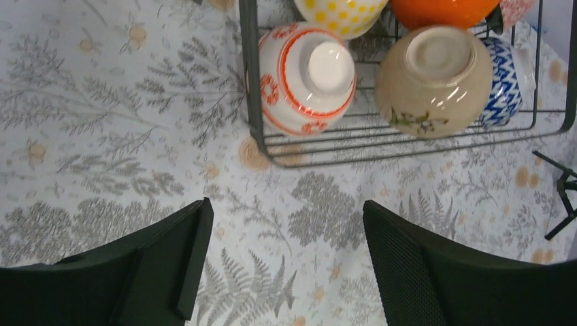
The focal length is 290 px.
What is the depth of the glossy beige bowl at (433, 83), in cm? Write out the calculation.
Actual size ≈ 10.5 cm
Opposite edges: (433, 26), (433, 137)
Apparent size = 137 - 26 = 111 px
Distance from the camera = focal length · actual size / apparent size = 290 · 10.5 / 111 = 27.4 cm
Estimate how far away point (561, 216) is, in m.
0.589
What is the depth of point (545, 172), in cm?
55.0
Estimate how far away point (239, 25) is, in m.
0.297
